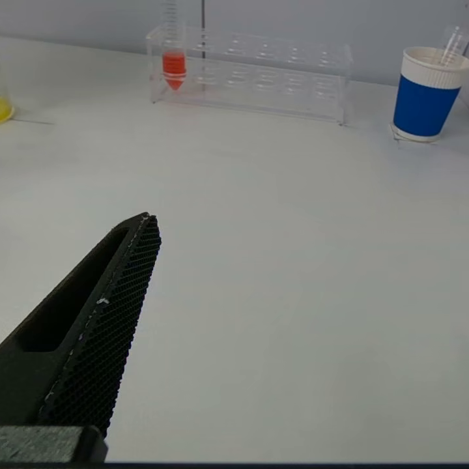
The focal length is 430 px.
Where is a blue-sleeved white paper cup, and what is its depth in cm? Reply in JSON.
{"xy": [429, 82], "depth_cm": 45.4}
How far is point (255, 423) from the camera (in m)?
0.22
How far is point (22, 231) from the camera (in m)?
0.31
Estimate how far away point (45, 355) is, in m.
0.07
